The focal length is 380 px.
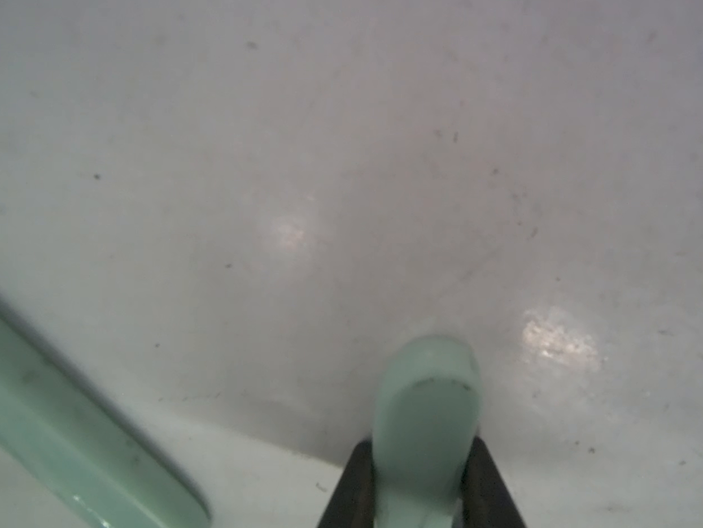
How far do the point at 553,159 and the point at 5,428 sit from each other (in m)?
0.12

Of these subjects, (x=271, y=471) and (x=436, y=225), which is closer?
(x=436, y=225)

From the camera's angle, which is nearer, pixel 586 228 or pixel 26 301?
pixel 586 228

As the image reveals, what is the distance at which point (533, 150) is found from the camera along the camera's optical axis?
5.9cm

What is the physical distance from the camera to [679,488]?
8.8 cm

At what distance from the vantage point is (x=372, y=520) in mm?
85

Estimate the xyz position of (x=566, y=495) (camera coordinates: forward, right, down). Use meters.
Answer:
(0.094, 0.055, 0.056)

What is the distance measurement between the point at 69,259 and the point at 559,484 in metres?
0.12

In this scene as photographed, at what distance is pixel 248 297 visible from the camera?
80 mm

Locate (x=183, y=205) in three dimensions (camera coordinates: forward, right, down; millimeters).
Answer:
(73, -29, -10)

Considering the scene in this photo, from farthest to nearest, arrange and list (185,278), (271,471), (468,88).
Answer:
(271,471) → (185,278) → (468,88)

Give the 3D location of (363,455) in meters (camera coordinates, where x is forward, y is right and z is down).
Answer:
(0.089, 0.004, 0.040)

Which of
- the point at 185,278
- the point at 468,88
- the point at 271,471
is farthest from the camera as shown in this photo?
the point at 271,471

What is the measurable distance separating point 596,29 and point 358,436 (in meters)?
0.09

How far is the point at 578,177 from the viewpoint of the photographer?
0.195ft

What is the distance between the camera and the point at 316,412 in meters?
0.09

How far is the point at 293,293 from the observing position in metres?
0.08

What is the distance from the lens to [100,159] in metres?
0.07

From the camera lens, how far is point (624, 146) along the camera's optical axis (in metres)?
0.06

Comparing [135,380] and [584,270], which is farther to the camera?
[135,380]

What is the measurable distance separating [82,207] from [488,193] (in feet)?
0.24

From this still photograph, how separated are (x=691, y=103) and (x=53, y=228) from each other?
0.368 feet

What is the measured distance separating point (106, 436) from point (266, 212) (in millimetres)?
66
